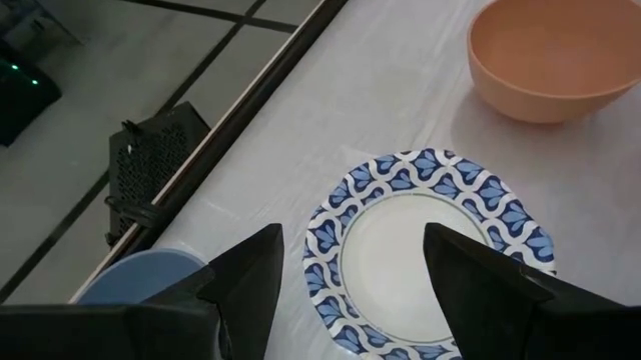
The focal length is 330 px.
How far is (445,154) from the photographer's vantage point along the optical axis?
29.6cm

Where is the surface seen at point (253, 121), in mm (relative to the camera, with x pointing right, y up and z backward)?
(-92, 82, -428)

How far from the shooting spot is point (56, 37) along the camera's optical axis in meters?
2.414

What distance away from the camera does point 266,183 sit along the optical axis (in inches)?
14.78

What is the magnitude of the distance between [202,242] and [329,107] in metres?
0.221

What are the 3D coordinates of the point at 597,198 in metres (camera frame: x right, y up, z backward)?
(0.246, -0.014, -0.288)

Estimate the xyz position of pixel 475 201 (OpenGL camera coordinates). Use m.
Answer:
(0.136, -0.016, -0.289)

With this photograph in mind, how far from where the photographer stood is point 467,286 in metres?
0.080

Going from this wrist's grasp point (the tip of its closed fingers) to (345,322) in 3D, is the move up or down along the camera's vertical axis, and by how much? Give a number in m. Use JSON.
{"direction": "down", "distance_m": 0.091}

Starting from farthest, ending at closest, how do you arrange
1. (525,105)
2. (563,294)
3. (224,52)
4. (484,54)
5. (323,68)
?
(224,52) → (323,68) → (484,54) → (525,105) → (563,294)

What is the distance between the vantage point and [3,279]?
144.3 centimetres

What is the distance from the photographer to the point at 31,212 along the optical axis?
1.605 meters

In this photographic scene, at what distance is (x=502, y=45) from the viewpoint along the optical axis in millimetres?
358

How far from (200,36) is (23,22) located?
125.3 cm

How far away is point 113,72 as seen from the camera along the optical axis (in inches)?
80.24

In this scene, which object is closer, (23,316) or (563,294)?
(23,316)

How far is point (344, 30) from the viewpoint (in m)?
0.478

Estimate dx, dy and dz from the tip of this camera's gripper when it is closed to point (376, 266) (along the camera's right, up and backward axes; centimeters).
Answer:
(3.8, -5.8, -19.2)

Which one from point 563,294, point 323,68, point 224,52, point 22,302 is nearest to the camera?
point 563,294

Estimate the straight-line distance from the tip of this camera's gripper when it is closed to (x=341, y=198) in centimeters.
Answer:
19.4

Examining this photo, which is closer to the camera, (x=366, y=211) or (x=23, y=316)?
(x=23, y=316)

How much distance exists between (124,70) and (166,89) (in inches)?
17.34

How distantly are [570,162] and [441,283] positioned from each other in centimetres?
30.2

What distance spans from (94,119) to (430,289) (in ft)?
7.091

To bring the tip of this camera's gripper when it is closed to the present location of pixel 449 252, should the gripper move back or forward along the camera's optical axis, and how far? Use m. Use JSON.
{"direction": "back", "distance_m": 0.021}

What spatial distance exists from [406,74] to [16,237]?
6.537ft
